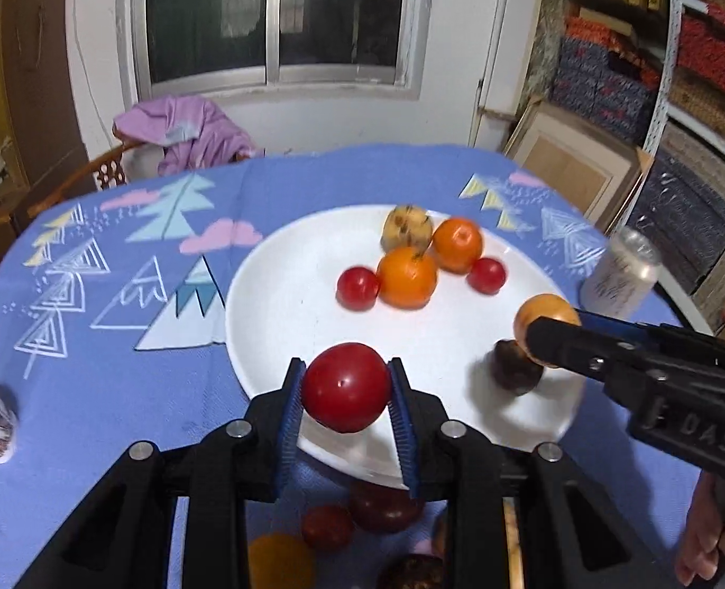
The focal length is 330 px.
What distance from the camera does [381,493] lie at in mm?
135

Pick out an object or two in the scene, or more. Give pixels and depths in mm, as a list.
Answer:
- cloth [101, 394]: 173 mm
- red fruit [346, 386]: 100 mm

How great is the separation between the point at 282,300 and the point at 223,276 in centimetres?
7.3

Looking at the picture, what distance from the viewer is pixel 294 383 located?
0.104 metres

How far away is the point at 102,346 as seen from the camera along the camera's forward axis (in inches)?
7.92

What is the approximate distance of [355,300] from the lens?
0.757ft

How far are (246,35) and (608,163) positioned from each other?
1.430 m

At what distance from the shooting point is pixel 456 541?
46 millimetres

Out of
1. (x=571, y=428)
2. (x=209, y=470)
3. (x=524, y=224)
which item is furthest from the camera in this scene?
(x=524, y=224)

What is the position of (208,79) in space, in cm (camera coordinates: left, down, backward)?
(59.8, -85.1, -97.2)

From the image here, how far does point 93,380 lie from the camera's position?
179mm

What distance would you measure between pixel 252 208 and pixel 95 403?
0.840 ft

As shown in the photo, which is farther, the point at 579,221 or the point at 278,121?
the point at 278,121

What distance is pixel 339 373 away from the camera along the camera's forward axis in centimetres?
10.2

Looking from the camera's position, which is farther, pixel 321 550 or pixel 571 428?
pixel 571 428

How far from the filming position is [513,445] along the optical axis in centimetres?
15.9

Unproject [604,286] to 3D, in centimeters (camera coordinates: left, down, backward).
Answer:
(-23.3, -0.6, -24.9)

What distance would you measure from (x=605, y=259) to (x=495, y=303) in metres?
0.127
